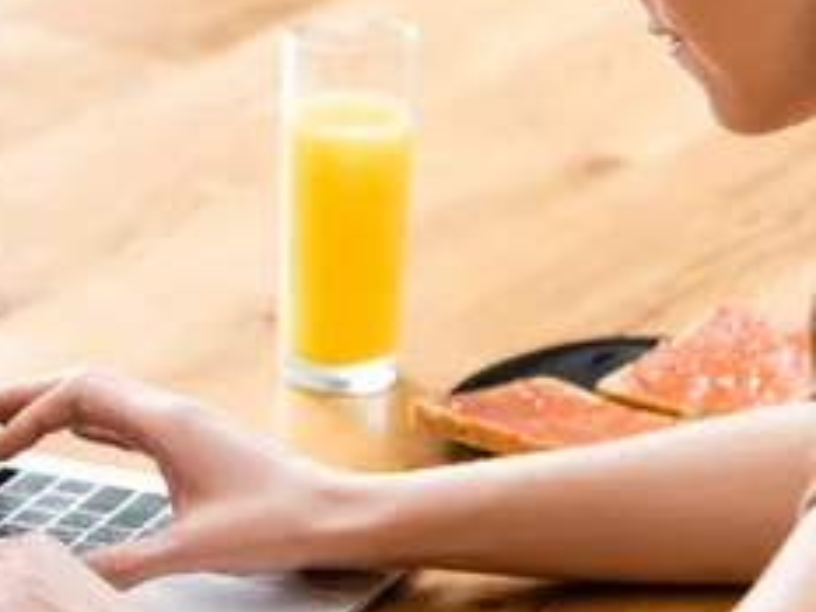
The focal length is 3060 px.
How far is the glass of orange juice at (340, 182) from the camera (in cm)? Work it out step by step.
Edges: (350, 14), (337, 395)
Physical size ≈ 21.2 cm
Size in pixels = sqrt((350 - 337)^2 + (395 - 14)^2) = 381 px
Depth = focal length * physical size / size in pixels = 3060 * 21.2 / 381 = 170.3 cm
